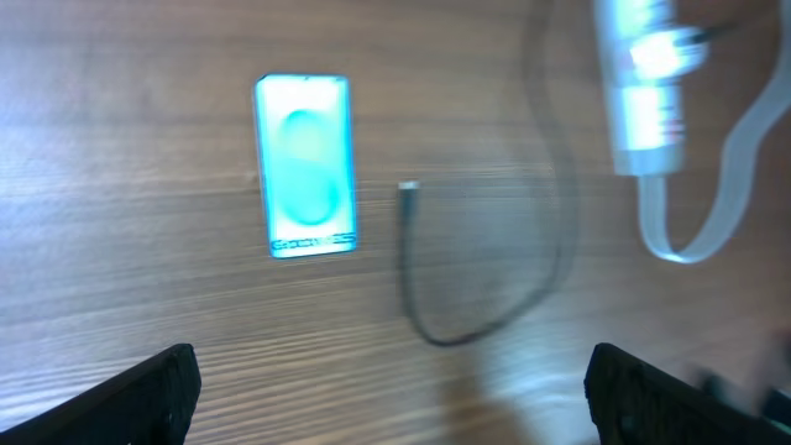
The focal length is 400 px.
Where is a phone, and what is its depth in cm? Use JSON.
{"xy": [303, 105], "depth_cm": 32.4}
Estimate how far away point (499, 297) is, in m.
0.42
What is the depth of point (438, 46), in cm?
37.2
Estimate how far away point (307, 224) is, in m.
0.34
